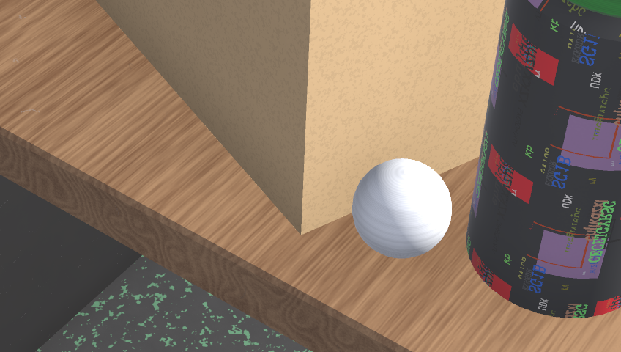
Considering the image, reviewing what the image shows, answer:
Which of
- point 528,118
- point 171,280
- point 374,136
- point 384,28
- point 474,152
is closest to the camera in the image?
point 528,118

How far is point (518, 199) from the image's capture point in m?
0.450

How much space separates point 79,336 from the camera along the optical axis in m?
1.466

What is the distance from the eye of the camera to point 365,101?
0.483 meters

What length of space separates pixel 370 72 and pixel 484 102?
0.232 ft

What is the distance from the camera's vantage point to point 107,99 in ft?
1.858

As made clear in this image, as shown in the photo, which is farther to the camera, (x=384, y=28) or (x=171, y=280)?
(x=171, y=280)

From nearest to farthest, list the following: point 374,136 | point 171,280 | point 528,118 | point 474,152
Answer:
point 528,118
point 374,136
point 474,152
point 171,280

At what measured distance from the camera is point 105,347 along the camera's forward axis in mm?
1456

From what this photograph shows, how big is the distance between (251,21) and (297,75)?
32 millimetres

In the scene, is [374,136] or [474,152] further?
[474,152]

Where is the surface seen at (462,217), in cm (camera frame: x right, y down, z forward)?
(6.1, 1.6, 52.1)

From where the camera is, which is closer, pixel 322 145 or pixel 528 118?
pixel 528 118

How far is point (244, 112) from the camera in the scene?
0.515 meters

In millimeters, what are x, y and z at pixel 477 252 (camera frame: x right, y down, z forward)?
(62, 28, 487)

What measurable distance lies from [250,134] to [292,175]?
3.1cm

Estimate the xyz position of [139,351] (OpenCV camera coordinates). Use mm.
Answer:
(-190, 195, 1453)

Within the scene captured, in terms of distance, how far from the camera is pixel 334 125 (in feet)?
1.578

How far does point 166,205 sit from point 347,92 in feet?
0.310

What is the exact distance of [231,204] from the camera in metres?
0.522

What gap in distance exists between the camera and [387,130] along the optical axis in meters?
0.501

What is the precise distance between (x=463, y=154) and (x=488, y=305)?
3.06 inches

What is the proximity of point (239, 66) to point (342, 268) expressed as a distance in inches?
3.43
